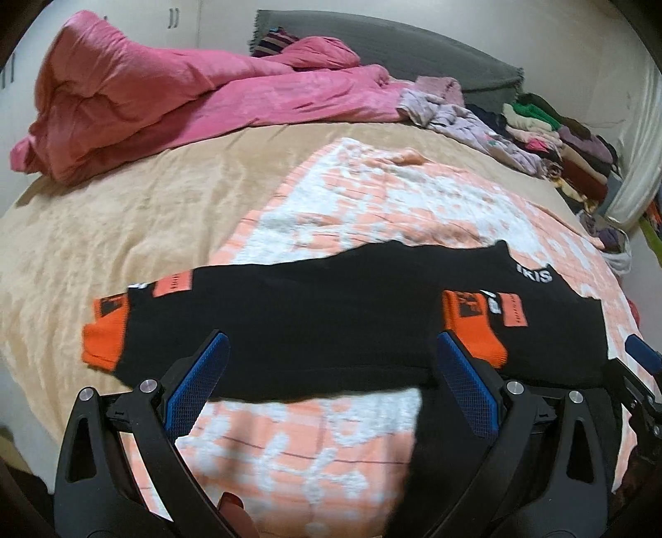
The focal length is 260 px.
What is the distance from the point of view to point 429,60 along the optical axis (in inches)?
51.72

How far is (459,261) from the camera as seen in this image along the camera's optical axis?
0.28 m

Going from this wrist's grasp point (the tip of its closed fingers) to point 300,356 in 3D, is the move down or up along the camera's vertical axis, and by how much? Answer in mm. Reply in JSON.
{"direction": "down", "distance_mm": 36}

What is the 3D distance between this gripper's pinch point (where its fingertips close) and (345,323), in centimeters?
8.2

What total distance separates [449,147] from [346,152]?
0.45 meters

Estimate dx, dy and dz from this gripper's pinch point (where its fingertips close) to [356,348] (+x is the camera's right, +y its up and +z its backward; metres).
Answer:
(0.021, -0.032, -0.062)

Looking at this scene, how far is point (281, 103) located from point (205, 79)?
236 millimetres

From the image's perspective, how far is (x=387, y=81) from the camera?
1.26m

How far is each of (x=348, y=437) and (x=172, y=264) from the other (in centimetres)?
24.2

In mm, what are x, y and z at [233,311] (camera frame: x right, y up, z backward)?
(-84, -41, -205)

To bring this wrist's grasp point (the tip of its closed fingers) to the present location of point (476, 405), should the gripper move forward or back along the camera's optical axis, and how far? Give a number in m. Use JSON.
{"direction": "back", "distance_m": 0.064}

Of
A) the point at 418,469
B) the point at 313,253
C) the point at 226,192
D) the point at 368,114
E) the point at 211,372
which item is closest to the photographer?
the point at 211,372

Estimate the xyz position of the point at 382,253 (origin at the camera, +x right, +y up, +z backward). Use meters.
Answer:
(0.053, 0.010, -0.256)

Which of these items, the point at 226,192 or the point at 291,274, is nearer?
the point at 291,274

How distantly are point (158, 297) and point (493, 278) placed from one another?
374 mm

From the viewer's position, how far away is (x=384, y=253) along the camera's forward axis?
10.07 inches

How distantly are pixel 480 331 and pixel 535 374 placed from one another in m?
0.09

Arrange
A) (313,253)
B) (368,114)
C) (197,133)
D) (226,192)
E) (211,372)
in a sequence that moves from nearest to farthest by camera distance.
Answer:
(211,372) → (313,253) → (226,192) → (197,133) → (368,114)

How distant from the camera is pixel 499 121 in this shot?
4.361 feet

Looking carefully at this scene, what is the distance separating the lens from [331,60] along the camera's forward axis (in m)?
1.18

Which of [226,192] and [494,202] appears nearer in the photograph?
[226,192]

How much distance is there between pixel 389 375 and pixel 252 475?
0.13 metres

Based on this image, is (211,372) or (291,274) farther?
(291,274)

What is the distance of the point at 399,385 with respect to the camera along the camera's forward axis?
0.18 metres

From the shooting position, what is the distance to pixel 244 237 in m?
0.28

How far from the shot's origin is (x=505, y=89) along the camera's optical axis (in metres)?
1.26

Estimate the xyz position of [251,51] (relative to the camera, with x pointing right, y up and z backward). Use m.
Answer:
(-0.636, 1.704, -1.437)
